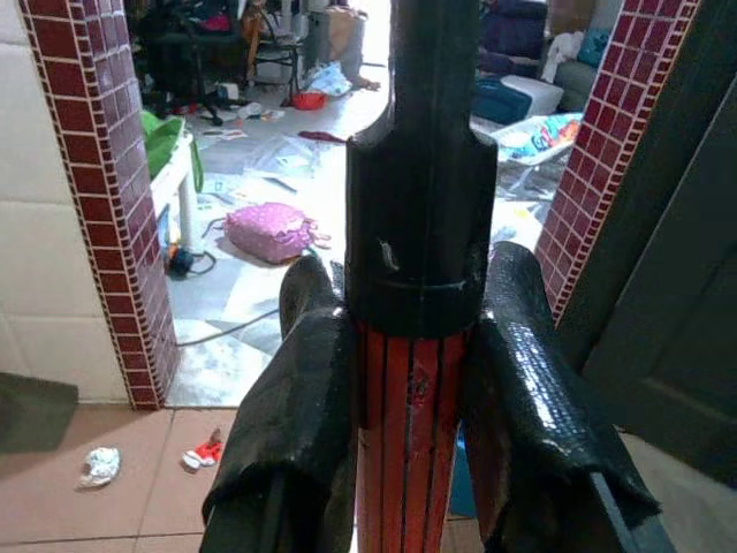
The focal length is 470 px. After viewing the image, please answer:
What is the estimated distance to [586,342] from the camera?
1.068m

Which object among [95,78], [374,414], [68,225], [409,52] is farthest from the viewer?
[68,225]

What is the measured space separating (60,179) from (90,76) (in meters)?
0.179

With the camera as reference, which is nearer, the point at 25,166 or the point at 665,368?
the point at 25,166

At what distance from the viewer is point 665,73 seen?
2.468ft

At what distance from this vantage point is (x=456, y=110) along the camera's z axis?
6.1 cm

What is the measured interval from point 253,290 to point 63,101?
2.639 ft

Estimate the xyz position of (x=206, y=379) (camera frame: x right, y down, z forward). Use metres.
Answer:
(-0.388, 0.251, 1.116)

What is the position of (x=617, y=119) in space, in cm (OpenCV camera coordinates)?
(44.8, -28.0, 85.1)

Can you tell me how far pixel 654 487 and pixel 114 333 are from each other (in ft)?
3.790

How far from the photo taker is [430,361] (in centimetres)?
7.4

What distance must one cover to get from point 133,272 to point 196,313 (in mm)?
477

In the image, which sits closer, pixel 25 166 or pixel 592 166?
pixel 25 166

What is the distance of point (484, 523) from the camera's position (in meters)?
0.068

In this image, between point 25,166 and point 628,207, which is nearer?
point 25,166

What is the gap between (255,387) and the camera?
2.66 inches

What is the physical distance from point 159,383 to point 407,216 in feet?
3.510

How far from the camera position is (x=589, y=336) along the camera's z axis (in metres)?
1.059

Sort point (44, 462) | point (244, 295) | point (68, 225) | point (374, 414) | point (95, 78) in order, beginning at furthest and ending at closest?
point (244, 295), point (44, 462), point (68, 225), point (95, 78), point (374, 414)

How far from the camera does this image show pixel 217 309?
1.323 m

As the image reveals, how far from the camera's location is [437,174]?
63 mm

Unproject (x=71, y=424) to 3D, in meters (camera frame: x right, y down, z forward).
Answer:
(-0.621, 0.314, 0.978)

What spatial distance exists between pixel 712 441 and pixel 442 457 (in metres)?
1.184
